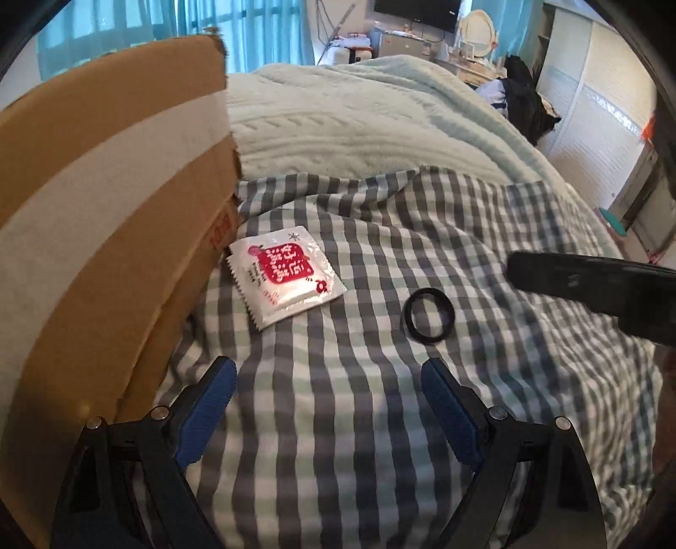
1. Determine whether the red label at column 284, row 277 or the checked cloth at column 380, row 422 is closer to the camera.
checked cloth
2. Determine whether the surface at column 410, row 240 or the surface at column 246, row 319 is closer to the camera.
surface at column 246, row 319
3. Determine whether the surface at column 470, row 336 or the surface at column 194, row 243 is closer to the camera.
surface at column 194, row 243
4. Determine whether the surface at column 382, row 448 or the surface at column 383, row 203 is closer to the camera.
surface at column 382, row 448
5. How far apart, point to point, are the red label at column 284, row 277 and the checked cloth at column 380, row 422? Measure in centimetres. Leave out the unit.
10.0
6. Range to the surface at column 271, row 427? Measure in centimetres. Leave out the unit.
10.4
7. How far is the surface at column 383, row 203 away from the surface at column 382, row 448? Measure in centimetres. Leave out the unit.
18.2
